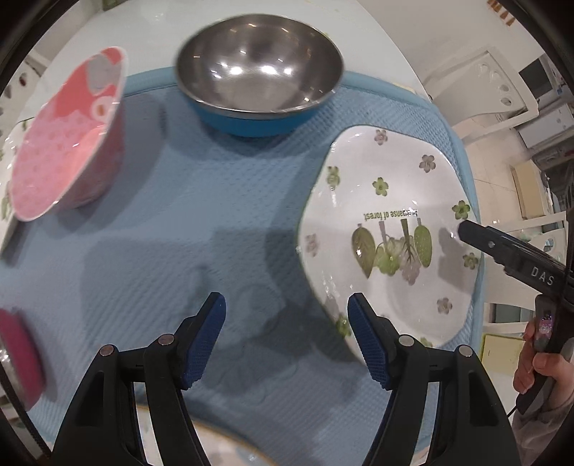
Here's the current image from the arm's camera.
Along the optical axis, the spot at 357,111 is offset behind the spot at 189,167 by 0.036 m.
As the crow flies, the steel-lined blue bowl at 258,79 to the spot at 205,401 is 0.288 m.
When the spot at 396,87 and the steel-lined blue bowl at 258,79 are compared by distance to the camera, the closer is the steel-lined blue bowl at 258,79.
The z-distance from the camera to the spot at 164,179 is 0.149 m.
